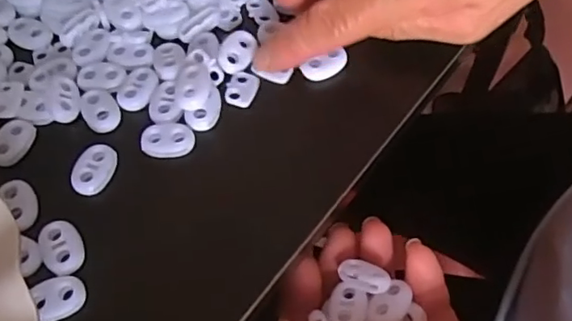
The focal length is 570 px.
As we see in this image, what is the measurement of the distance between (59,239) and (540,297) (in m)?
0.24

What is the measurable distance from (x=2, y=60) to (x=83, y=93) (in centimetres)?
4.6

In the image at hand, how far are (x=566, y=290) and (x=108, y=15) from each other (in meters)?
0.26

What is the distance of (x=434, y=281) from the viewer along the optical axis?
23.4 centimetres

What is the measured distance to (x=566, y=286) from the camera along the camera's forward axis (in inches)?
11.25

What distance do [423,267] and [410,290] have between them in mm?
11

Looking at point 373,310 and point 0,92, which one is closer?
point 373,310

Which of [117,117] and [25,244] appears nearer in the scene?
[25,244]

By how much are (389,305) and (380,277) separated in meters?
0.01

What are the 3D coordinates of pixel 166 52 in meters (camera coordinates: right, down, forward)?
(-0.056, -0.051, 0.266)

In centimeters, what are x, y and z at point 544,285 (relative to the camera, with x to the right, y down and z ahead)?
(13.7, 6.6, 30.1)

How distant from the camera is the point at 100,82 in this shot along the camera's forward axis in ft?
0.85

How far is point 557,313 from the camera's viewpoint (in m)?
0.28

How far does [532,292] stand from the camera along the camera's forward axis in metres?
0.31

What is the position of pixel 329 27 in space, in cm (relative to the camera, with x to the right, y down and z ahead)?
(1.8, -5.4, 23.2)

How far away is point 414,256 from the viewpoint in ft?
0.77

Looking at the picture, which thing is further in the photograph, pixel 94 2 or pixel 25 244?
pixel 94 2

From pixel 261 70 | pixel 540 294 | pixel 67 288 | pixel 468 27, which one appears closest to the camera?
pixel 67 288

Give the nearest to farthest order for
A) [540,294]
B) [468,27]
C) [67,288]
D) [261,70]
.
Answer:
[67,288] < [468,27] < [261,70] < [540,294]

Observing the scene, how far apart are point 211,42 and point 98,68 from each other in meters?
0.05

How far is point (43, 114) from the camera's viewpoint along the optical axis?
0.25 metres

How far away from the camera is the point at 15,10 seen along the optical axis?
284 millimetres

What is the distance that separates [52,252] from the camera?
22.0 centimetres
